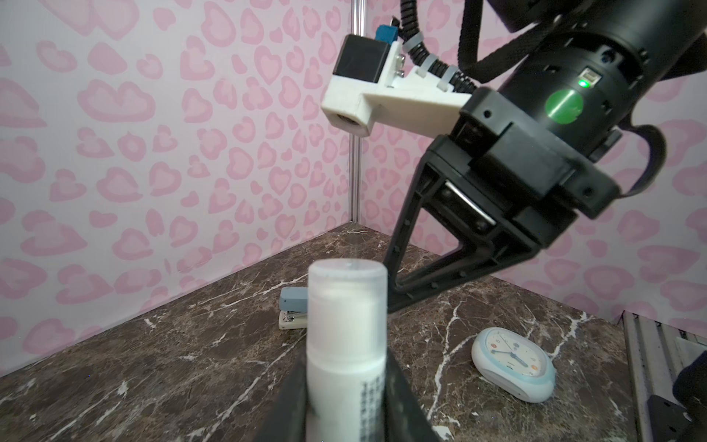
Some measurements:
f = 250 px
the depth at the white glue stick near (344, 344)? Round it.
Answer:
7 centimeters
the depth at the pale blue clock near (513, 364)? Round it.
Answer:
36 centimeters
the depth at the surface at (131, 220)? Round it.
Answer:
48 centimeters
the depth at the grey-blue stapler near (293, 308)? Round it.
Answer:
44 centimeters
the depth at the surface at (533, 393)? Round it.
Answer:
33 centimeters
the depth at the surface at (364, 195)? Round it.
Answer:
91 centimeters
